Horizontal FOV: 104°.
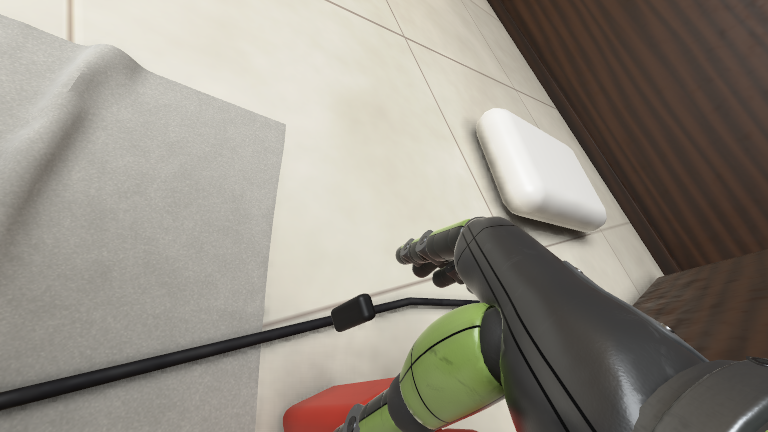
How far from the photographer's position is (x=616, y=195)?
128.2 cm

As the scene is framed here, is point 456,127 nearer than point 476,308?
No

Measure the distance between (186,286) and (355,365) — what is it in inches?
6.89

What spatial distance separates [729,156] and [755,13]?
47.5 centimetres

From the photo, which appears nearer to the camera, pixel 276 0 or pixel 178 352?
pixel 178 352

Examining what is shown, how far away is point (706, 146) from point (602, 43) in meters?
0.599

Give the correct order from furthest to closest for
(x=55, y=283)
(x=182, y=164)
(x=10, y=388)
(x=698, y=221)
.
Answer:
1. (x=698, y=221)
2. (x=182, y=164)
3. (x=55, y=283)
4. (x=10, y=388)

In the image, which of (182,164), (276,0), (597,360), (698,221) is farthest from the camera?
(698,221)

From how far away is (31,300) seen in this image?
202 millimetres

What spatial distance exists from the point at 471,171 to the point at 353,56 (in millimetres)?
332

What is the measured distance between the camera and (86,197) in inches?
9.63

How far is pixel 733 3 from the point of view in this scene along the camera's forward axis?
1059 mm

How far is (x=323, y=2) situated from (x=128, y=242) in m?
0.591

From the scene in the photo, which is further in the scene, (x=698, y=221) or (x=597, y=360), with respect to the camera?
(x=698, y=221)

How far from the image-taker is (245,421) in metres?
0.238

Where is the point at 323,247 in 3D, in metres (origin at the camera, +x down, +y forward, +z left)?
(0.037, 0.352, 0.070)

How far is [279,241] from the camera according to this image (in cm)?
32.4

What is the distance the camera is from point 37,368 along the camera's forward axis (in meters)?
0.191

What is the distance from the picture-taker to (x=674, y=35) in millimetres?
1173

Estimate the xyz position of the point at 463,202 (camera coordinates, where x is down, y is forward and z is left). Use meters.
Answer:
(-0.026, 0.575, -0.151)

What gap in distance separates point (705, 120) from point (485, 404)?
1605mm

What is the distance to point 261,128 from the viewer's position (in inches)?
14.89

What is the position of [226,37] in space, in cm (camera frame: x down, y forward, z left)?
(-24.5, 41.6, 21.6)
